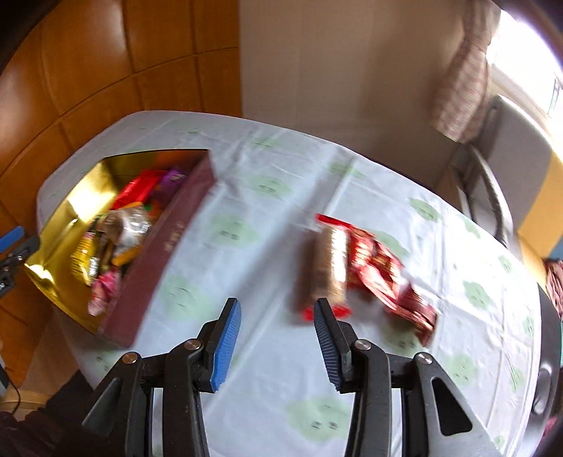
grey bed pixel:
grey bed not found
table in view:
yes
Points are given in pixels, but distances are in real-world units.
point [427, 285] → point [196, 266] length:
0.278 m
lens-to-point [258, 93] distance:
1.186 m
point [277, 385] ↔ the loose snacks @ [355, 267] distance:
0.136 m
